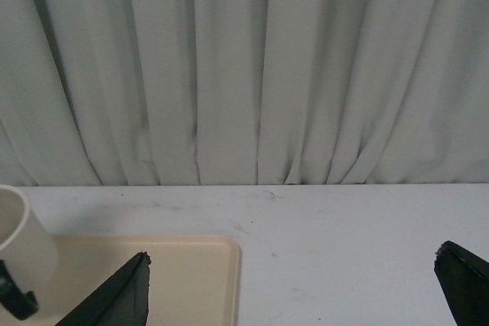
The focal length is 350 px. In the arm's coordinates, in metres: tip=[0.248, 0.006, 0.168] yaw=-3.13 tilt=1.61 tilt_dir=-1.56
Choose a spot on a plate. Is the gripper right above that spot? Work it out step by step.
Plate: at (189, 314)
Where the gripper would land: below the picture
Error right in the picture ≈ -0.084 m
Error up in the picture ≈ 0.199 m
Picture right, in the arm's axes = (cos(yaw), sin(yaw)) = (cos(-3.13), sin(-3.13)) = (-1.000, -0.012)
Picture up, in the arm's axes = (-sin(yaw), cos(yaw)) = (0.012, -1.000)
Move = error right × picture right + error up × picture up = -0.084 × (-1.000, -0.012) + 0.199 × (0.012, -1.000) = (0.086, -0.198) m
Target = tip + move = (0.248, 0.006) + (0.086, -0.198) = (0.334, -0.192) m
Distance to move = √(0.086² + (-0.198)²) = 0.216 m
Lined up (within 0.02 m)? 0.216 ≥ 0.02, so no
